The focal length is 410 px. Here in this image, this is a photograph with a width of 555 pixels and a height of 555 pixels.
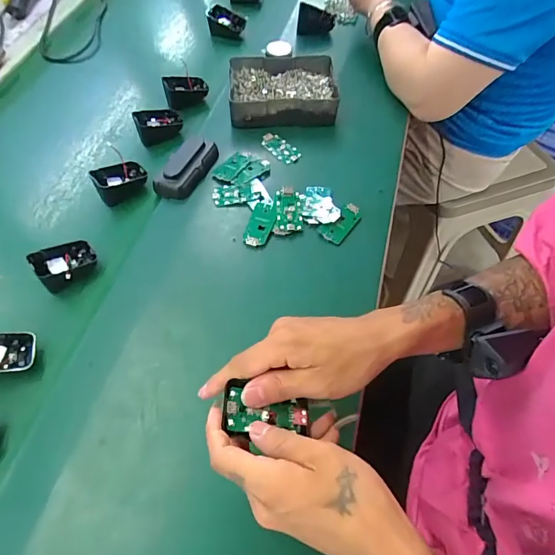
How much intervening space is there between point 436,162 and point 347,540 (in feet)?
2.409

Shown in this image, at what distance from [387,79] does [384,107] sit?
5.5cm

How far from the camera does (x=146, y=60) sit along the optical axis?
40.54 inches

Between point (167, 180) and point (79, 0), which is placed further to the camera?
point (79, 0)

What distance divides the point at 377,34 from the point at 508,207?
1.658 feet

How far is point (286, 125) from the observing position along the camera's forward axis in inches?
24.74

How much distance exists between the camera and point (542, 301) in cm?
37.9

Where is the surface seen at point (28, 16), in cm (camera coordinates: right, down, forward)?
(-52.2, -54.4, 84.5)

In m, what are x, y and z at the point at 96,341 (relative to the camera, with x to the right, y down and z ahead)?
(-0.203, 0.071, 0.449)

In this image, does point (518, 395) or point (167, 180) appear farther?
point (167, 180)

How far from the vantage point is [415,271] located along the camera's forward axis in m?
0.962

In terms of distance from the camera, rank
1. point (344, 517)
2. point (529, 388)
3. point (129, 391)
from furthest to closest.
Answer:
point (129, 391) → point (529, 388) → point (344, 517)

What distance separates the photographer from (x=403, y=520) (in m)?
0.247

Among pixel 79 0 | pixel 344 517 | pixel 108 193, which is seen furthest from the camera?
pixel 79 0

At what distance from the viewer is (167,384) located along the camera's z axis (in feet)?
1.340

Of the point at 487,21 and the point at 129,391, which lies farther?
the point at 487,21

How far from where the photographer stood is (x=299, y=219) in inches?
20.56

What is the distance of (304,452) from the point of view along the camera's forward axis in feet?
0.900

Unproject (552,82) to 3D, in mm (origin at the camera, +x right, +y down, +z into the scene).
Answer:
(418, -297, 661)

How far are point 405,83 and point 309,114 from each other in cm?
15.5

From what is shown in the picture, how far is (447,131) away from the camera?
0.765 meters

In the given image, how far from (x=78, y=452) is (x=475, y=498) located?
40.3 centimetres

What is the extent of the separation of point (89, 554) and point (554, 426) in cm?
37.6
